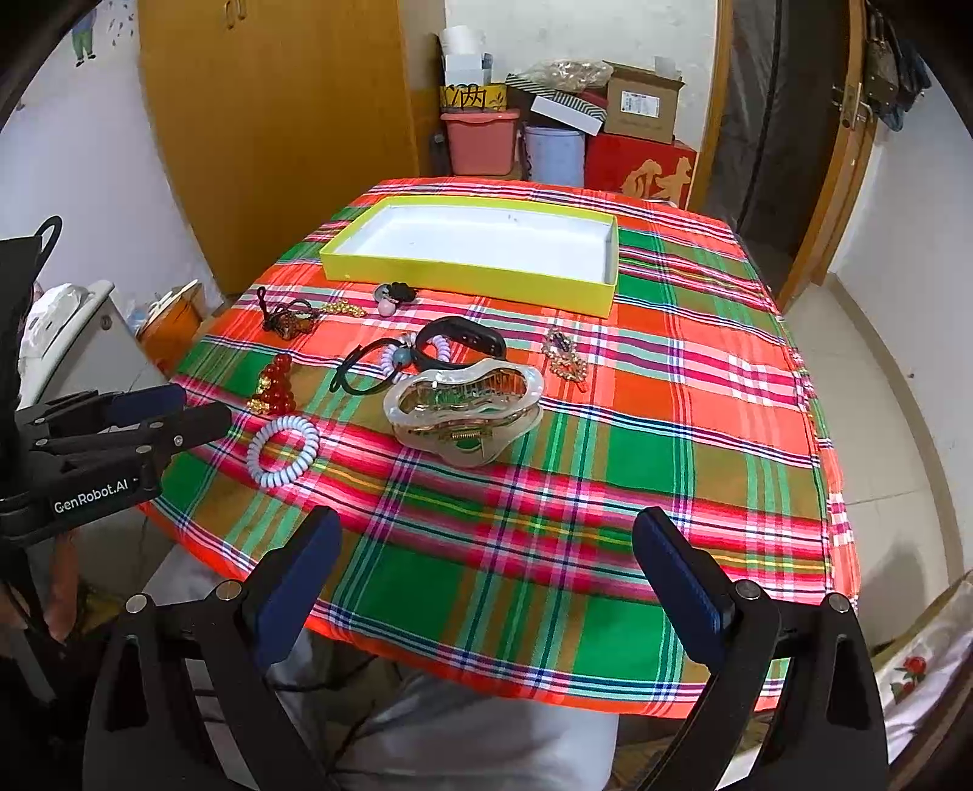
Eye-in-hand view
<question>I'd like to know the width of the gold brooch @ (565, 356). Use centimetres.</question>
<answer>Roughly 3.8 centimetres.</answer>
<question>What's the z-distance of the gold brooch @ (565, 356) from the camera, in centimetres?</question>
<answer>Roughly 26.6 centimetres.</answer>
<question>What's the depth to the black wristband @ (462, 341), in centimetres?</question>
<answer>Roughly 27.3 centimetres.</answer>
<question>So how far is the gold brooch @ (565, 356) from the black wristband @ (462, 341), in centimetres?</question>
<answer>Roughly 7.7 centimetres.</answer>
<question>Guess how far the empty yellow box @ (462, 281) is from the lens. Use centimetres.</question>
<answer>Roughly 30.4 centimetres.</answer>
